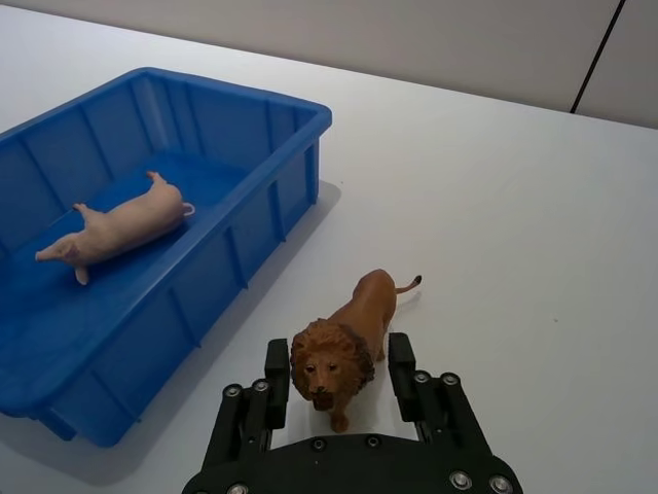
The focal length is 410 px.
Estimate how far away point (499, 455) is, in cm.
19.0
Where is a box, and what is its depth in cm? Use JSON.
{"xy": [238, 95], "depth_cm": 29.8}
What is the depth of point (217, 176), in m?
0.337
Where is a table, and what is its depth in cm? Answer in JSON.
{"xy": [534, 186], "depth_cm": 33.4}
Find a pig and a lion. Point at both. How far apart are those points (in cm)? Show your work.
Pig: pixel (121, 227), depth ≈ 26.2 cm
Lion: pixel (355, 323), depth ≈ 17.5 cm
Difference in the image plane ≈ 15.3 cm
Depth difference = 26.2 − 17.5 = 8.7 cm
Straight-line distance = √(difference in the image plane² + depth difference²) = √(15.3² + 8.7²) = 17.6 cm
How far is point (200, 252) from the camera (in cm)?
19.3
